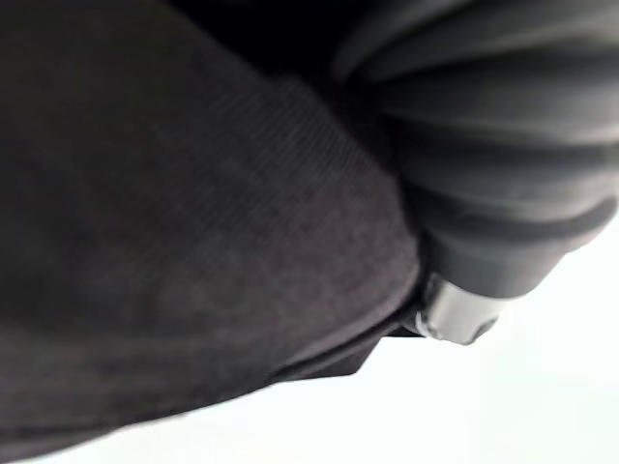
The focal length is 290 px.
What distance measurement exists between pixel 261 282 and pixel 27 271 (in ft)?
0.124

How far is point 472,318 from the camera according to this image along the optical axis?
9.3cm

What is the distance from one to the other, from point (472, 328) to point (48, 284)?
0.109 m

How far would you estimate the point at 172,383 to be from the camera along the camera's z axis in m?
0.064

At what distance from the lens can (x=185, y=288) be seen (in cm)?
5.7

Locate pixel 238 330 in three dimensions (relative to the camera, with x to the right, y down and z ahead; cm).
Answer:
(-1.8, 2.0, 6.6)

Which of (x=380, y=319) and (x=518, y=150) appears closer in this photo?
(x=518, y=150)

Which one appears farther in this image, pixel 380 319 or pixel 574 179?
pixel 380 319

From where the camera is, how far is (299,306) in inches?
2.88

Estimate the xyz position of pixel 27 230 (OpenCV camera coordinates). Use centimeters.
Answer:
(-4.3, -0.2, 4.3)

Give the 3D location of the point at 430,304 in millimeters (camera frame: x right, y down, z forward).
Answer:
(37, 21, 97)

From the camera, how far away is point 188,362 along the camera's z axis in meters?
0.064

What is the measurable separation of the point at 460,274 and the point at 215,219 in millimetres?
67

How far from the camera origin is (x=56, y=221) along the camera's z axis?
0.148 ft

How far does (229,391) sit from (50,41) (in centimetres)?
7.6

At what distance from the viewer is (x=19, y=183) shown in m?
0.042

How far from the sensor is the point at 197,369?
6.6cm

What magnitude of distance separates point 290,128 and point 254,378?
0.204 ft

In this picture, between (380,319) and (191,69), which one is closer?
(191,69)

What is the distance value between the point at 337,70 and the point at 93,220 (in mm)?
55

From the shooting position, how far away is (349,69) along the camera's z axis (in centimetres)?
6.2
